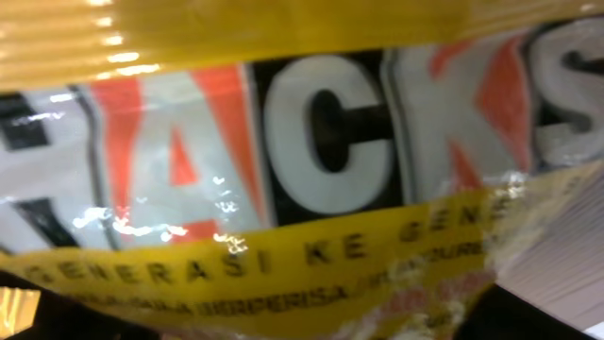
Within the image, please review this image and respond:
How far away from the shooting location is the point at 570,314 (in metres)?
0.25

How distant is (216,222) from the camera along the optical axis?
4.8 cm

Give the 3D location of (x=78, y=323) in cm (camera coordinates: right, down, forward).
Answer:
(-4.4, 3.0, 6.0)

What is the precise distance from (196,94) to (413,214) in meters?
0.04

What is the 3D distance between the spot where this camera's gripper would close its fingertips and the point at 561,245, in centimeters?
13.8

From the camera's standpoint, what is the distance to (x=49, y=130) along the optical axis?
4.4 cm

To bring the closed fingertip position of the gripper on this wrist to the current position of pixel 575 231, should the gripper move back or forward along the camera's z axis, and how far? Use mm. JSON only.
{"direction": "forward", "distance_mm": 46}

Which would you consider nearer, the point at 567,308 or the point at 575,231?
the point at 575,231

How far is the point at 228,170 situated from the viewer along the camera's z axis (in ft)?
0.16

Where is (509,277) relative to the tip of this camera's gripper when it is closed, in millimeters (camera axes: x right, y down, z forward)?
(113, 25, 71)

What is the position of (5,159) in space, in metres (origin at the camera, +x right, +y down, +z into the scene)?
(-0.042, -0.002, 0.043)

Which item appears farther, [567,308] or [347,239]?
[567,308]

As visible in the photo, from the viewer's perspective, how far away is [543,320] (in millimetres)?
61

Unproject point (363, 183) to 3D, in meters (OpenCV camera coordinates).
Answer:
(0.010, 0.002, 0.051)

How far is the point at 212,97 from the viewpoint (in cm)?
4.8

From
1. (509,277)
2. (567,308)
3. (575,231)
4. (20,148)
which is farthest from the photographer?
(567,308)

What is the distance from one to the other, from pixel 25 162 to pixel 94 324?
38mm

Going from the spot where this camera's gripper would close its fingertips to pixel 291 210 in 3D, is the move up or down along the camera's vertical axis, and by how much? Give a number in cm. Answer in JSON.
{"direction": "up", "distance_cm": 2.7}

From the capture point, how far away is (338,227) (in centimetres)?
5.1

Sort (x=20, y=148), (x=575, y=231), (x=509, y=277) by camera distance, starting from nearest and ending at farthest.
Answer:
(x=20, y=148) → (x=575, y=231) → (x=509, y=277)

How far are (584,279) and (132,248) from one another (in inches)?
10.25

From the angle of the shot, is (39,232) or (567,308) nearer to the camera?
(39,232)

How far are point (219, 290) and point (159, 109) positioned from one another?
3.1 cm

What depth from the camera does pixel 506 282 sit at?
17.1 cm

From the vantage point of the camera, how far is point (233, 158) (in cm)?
4.8

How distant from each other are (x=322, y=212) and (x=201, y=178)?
2.0 centimetres
